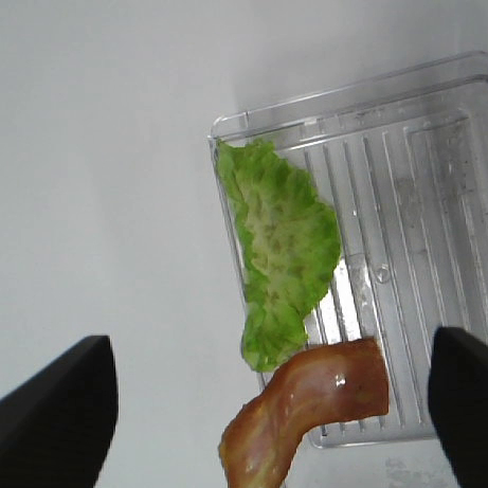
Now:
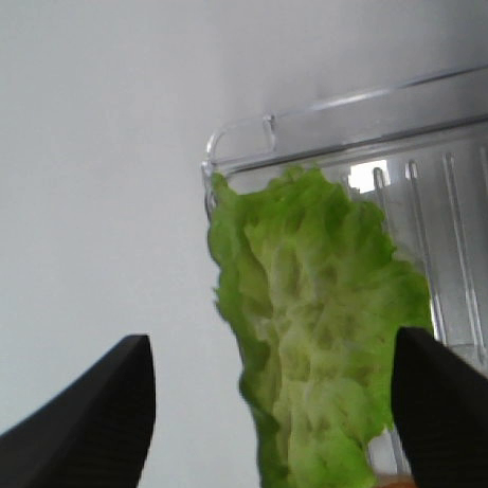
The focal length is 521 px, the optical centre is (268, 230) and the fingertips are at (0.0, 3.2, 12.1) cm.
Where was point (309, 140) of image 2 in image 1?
[267, 124]
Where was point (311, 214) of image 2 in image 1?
[268, 174]
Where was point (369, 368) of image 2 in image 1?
[303, 267]
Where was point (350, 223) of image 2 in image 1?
[290, 181]
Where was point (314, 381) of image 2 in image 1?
[270, 270]
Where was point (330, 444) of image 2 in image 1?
[280, 307]
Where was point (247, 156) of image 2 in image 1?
[233, 132]
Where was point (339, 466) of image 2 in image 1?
[285, 323]
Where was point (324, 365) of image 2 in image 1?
[276, 263]
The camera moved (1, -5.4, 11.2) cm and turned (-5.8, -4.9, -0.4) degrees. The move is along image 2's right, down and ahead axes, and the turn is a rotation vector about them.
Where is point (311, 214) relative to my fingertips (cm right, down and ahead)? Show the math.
Match in image 1: (268, 174)
Lens distortion: small
Corrected for the turn = (268, 174) rotated by (5.8, 4.9, 0.4) degrees = (314, 120)
Disparity in y = 120 - 214 = -94 px
Pixels from centre = 120 - 230 = -110 px
Depth = (focal length * move down - pixels from centre * move ahead) / disparity = (521 * (-5.4) - (-110) * 11.2) / (-94) = (-2813.4 - (-1232)) / (-94) = -1581.4 / (-94) = 16.8 cm
Right of the camera = (x - centre x) * depth / focal length = (311 - 268) * 16.8 / 521 = 1.4 cm
Down from the camera = (y - centre y) * depth / focal length = (214 - 230) * 16.8 / 521 = -0.5 cm
From the fingertips = (right, down, depth) - fingertips = (1.4, -0.5, 16.8) - (0.0, 3.2, 12.1) = (1.4, -3.7, 4.7) cm
Is that point where the fingertips would close? no
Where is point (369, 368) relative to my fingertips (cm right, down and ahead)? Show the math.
Match in image 1: (303, 267)
Lens distortion: small
Corrected for the turn = (303, 267) rotated by (5.8, 4.9, 0.4) degrees = (348, 215)
Disparity in y = 215 - 368 = -153 px
Pixels from centre = 215 - 230 = -15 px
Depth = (focal length * move down - pixels from centre * move ahead) / disparity = (521 * (-5.4) - (-15) * 11.2) / (-153) = (-2813.4 - (-168)) / (-153) = -2645.4 / (-153) = 17.3 cm
Right of the camera = (x - centre x) * depth / focal length = (369 - 268) * 17.3 / 521 = 3.4 cm
Down from the camera = (y - centre y) * depth / focal length = (368 - 230) * 17.3 / 521 = 4.6 cm
From the fingertips = (right, down, depth) - fingertips = (3.4, 4.6, 17.3) - (0.0, 3.2, 12.1) = (3.4, 1.4, 5.2) cm
Is that point where the fingertips would close? no
